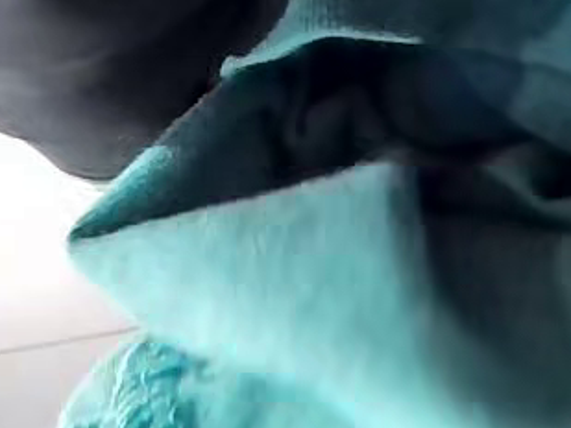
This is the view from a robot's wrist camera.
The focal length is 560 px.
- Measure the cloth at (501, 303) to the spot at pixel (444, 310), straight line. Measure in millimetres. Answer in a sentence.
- It's about 7 mm.
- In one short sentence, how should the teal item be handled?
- Grasp the soft fabric gently by an edge and lift it slowly so that it does not snag or stretch.
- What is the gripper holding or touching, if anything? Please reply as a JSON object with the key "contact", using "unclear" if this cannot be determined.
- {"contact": "unclear"}
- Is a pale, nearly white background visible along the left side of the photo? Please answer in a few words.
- Yes, it is.
